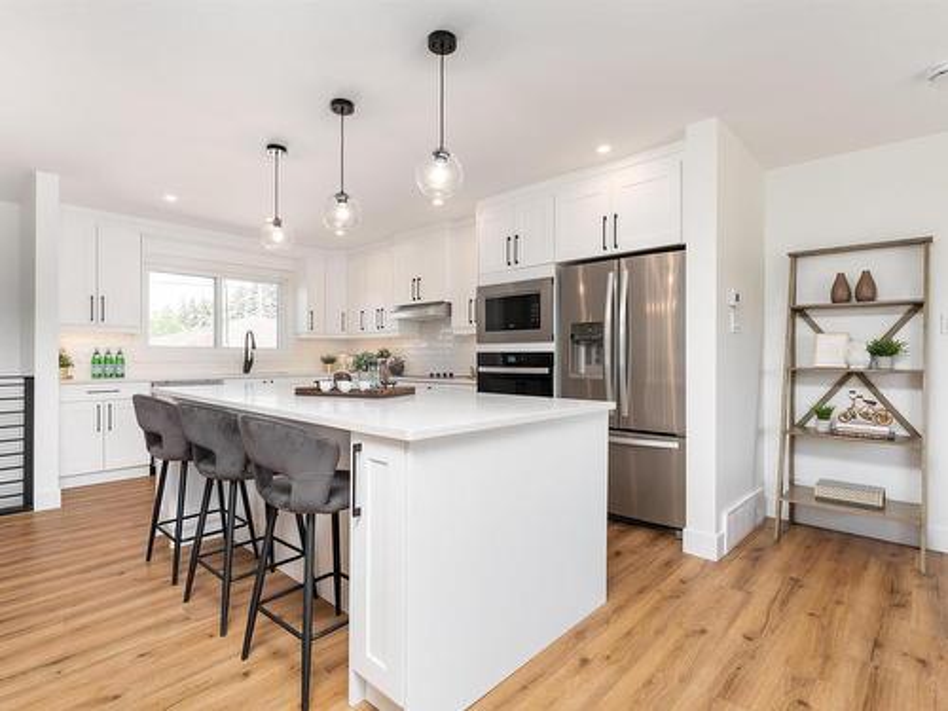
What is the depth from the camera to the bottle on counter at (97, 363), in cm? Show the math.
Edges: (96, 348), (96, 379)
True size across the view ≈ 28.5 cm
Size in the image = 379 − 348 = 31 px
Focal length ≈ 510 px
Depth = focal length × true size / size in the image = 510 × 28.5 / 31 = 468.9 cm
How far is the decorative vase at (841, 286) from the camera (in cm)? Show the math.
Edges: (841, 272), (841, 304)
True size across the view ≈ 19.6 cm
Size in the image = 304 − 272 = 32 px
Depth = focal length × true size / size in the image = 510 × 19.6 / 32 = 312.4 cm
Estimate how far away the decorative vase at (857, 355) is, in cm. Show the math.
Edges: (857, 339), (857, 369)
True size across the view ≈ 17.8 cm
Size in the image = 369 − 339 = 30 px
Depth = focal length × true size / size in the image = 510 × 17.8 / 30 = 302.6 cm
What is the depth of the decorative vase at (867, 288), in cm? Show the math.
Edges: (865, 269), (865, 302)
True size across the view ≈ 19.7 cm
Size in the image = 302 − 269 = 33 px
Depth = focal length × true size / size in the image = 510 × 19.7 / 33 = 304.5 cm
